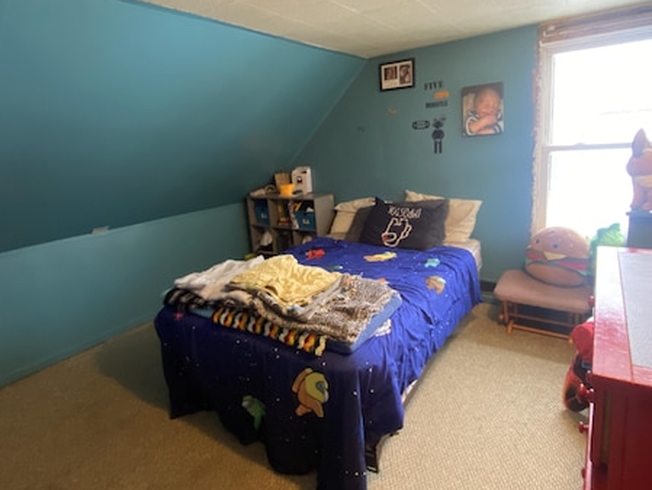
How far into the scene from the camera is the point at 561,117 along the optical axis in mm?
2591

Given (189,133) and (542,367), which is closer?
(542,367)

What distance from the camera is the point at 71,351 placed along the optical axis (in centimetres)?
293

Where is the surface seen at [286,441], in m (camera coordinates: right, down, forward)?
(-0.15, 0.80, 1.66)

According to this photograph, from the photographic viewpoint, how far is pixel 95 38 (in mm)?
1742

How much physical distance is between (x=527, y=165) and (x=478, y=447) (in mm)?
1951

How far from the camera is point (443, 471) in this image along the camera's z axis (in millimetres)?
1680

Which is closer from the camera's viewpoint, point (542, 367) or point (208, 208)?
point (542, 367)

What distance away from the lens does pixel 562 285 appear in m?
2.56

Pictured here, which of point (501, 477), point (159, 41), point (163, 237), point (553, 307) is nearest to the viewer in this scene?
point (501, 477)

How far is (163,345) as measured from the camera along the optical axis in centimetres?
205

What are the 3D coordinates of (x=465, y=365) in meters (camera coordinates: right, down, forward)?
(0.87, 0.73, 2.36)

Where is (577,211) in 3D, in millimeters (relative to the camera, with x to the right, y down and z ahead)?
(1873, -257, 2697)

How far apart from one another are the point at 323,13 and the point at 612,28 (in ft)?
6.09

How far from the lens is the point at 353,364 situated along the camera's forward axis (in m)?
1.45

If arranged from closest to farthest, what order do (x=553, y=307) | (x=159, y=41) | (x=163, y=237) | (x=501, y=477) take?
(x=501, y=477) < (x=159, y=41) < (x=553, y=307) < (x=163, y=237)

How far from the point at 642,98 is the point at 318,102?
7.94 feet

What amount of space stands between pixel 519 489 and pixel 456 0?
2333 millimetres

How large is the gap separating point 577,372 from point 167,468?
1884 millimetres

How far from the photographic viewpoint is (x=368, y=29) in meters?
2.37

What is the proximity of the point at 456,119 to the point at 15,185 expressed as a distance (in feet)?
9.64

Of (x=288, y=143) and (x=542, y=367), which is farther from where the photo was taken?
(x=288, y=143)

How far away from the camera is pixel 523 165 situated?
2.72 metres
